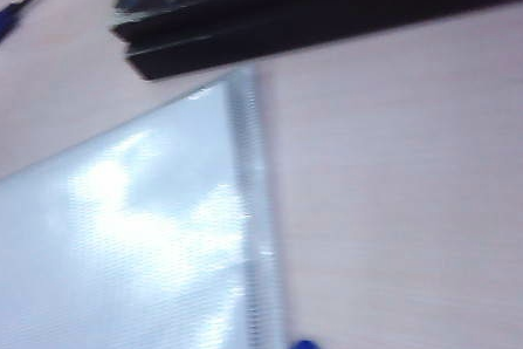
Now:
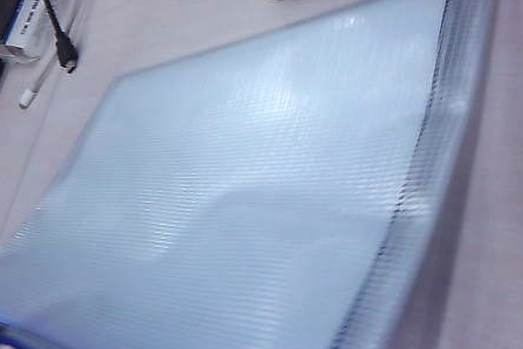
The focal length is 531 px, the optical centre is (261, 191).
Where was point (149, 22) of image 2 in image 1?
[21, 105]
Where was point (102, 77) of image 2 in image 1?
out of view
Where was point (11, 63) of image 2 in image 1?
out of view
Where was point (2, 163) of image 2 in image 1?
out of view
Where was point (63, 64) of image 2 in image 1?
out of view
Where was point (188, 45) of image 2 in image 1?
[65, 123]
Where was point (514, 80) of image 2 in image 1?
[349, 137]
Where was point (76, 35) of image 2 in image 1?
out of view
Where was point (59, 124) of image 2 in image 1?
out of view
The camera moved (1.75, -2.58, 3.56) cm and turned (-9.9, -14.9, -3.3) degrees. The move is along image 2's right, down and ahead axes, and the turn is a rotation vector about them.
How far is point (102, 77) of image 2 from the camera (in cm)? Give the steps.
Same point in image 1: out of view, so can't triangulate
Estimated depth: about 51.0 cm
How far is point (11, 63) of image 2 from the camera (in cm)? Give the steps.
Same point in image 1: out of view, so can't triangulate
Estimated depth: about 72.4 cm
